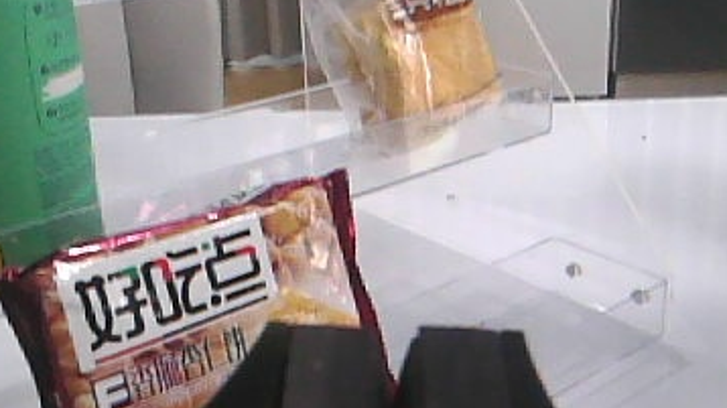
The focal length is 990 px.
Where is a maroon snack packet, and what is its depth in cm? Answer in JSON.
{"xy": [135, 323], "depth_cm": 34.4}
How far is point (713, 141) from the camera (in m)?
0.815
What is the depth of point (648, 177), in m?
0.743
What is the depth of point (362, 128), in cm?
45.9
